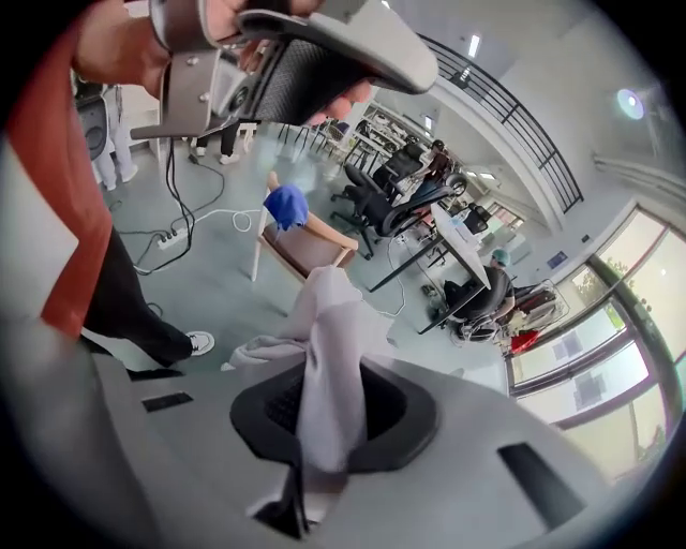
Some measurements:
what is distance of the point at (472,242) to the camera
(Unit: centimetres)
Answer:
139 centimeters.
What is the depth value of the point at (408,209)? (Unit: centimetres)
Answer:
121 centimeters.
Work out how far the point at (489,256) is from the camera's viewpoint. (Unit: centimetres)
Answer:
367 centimeters.
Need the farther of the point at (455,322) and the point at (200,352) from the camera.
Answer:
The point at (455,322).
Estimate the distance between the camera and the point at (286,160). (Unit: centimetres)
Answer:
218 centimeters.
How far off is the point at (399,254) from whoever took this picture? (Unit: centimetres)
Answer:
208 centimeters.
